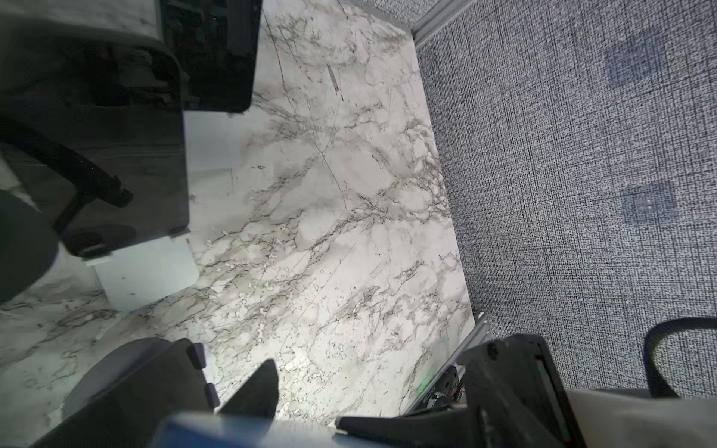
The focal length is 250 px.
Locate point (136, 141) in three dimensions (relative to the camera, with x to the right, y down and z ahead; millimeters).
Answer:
(-131, -47, 142)

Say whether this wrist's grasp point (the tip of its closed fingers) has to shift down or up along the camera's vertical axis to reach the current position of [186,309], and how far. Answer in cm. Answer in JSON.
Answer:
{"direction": "down", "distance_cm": 2.4}

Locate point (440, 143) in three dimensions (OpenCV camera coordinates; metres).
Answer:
(0.197, -0.222, 0.688)

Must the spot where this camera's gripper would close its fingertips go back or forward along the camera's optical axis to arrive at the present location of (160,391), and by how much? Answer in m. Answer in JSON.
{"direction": "forward", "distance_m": 0.076}

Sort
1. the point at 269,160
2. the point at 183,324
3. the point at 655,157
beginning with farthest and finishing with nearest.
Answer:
the point at 655,157 > the point at 269,160 > the point at 183,324

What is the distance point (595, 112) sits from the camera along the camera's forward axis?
18.42 inches

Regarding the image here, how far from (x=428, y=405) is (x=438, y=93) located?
678 millimetres

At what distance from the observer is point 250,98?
0.256m

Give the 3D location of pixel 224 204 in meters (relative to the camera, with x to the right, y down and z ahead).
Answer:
(-0.164, -0.027, 0.285)

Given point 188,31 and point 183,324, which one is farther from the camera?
point 183,324

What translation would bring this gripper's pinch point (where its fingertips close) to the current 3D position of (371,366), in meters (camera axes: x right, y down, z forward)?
(0.005, 0.154, 0.308)

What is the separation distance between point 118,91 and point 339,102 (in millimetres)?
342

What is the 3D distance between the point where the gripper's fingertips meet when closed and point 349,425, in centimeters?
3.1

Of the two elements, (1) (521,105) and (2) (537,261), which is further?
(2) (537,261)

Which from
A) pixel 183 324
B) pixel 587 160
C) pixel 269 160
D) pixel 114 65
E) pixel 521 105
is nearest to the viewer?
pixel 114 65

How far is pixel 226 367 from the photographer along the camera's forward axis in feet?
0.876

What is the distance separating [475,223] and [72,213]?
69.3cm

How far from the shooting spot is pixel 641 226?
45.7 cm

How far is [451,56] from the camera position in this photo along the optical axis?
62.3 centimetres

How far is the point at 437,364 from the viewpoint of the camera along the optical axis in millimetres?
520

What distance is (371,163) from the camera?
45.8cm

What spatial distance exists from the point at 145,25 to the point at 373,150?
0.323m

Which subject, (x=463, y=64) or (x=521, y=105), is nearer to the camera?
(x=521, y=105)

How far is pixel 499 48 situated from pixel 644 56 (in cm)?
24.2

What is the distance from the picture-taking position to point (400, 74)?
55.6 centimetres

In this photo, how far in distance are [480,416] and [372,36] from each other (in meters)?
0.600

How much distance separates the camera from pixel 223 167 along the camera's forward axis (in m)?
0.286
